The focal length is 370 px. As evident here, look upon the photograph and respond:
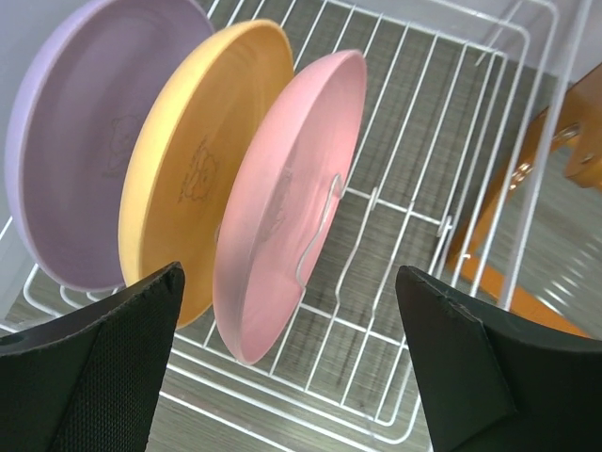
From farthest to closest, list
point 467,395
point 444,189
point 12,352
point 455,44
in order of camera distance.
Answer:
point 455,44
point 444,189
point 467,395
point 12,352

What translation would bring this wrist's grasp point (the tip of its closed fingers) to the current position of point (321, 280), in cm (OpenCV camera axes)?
(2.1, 2.8, 18.1)

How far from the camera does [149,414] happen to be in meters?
0.11

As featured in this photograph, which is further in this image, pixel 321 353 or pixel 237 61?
pixel 321 353

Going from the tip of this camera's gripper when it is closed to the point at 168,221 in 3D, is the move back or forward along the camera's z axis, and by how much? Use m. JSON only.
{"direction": "forward", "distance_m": 0.067}

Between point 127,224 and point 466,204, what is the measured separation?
290 mm

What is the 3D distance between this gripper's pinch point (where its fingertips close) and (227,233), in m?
0.03

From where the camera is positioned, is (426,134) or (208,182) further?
(426,134)

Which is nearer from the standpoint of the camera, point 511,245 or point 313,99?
point 313,99

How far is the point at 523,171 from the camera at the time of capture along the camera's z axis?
1.009 feet

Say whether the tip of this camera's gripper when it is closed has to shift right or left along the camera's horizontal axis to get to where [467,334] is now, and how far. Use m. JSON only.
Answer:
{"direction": "right", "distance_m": 0.044}

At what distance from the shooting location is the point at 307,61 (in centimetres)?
37.1

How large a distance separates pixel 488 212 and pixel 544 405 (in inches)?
10.93

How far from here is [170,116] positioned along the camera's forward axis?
0.491 ft

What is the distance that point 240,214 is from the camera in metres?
0.15

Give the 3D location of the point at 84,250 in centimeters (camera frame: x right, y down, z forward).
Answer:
(-13.1, 1.3, 22.0)

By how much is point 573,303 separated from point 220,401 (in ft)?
1.05

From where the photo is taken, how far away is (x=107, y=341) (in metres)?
0.09

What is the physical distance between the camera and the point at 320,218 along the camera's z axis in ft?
1.00

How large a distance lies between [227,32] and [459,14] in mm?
286

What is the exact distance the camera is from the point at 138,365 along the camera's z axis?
10.4 cm

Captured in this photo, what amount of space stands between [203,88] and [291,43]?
21.2 cm

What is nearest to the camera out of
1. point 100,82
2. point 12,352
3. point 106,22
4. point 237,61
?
point 12,352

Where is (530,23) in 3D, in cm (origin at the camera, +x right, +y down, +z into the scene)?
(20.9, -18.7, 33.3)

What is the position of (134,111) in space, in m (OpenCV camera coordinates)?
(-0.109, -0.076, 0.238)

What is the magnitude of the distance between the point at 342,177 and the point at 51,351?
0.26 metres

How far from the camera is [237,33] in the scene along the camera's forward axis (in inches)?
6.66
